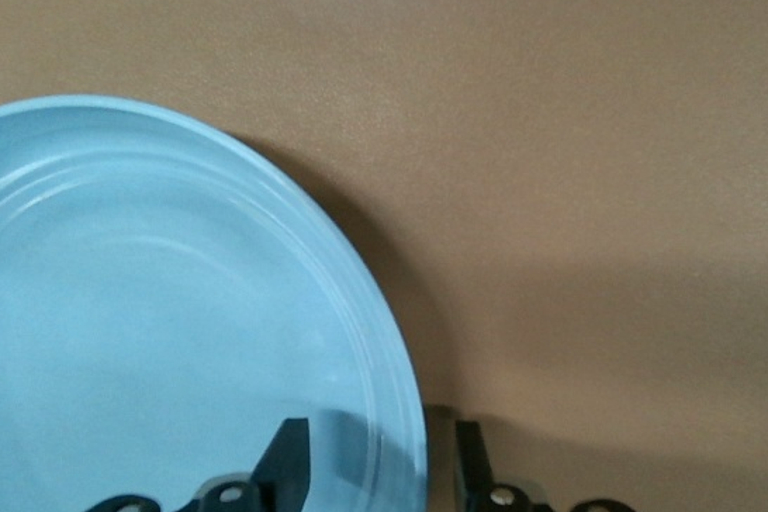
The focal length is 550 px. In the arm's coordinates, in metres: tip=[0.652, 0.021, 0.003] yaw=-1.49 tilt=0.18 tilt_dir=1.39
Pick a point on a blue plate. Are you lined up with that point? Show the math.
Blue plate: pixel (168, 304)
Where the gripper would land: (384, 452)
Gap right in the image ≈ -0.066 m
Gap up in the image ≈ 0.045 m
Image right, in the arm's axes = (cos(yaw), sin(yaw)) = (cos(-1.49), sin(-1.49)) = (0.081, -0.997)
Image up, in the arm's axes = (-sin(yaw), cos(yaw)) = (0.997, 0.081)
Move = gap right * image right + gap up * image up = -0.066 * (0.081, -0.997) + 0.045 * (0.997, 0.081) = (0.040, 0.069) m
New position = tip + move = (0.652, 0.021) + (0.040, 0.069) = (0.692, 0.090) m
Length of the move = sqrt(0.040^2 + 0.069^2) = 0.080 m
Lined up (within 0.02 m)? 0.080 >= 0.02, so no
